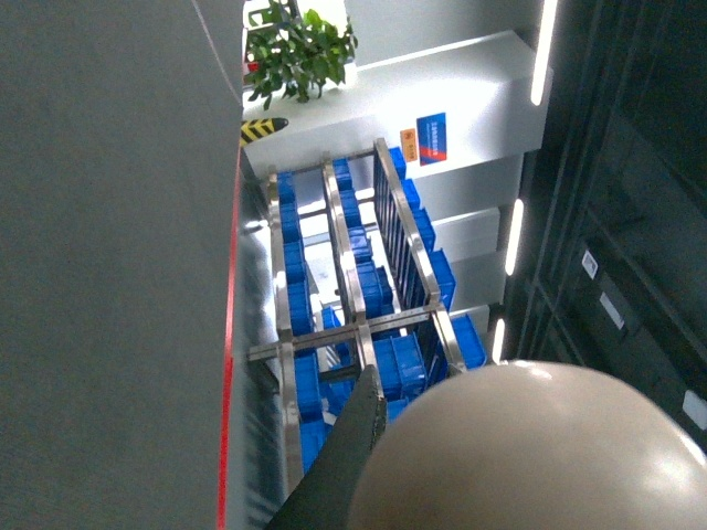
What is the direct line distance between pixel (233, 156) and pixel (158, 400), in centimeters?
62.5 cm.

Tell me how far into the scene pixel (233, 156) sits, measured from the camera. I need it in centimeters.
90.8 cm.

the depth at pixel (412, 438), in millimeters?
80 mm.

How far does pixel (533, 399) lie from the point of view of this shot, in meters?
0.077 m.

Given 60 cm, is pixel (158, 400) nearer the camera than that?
Yes.

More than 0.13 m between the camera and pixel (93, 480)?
Yes.

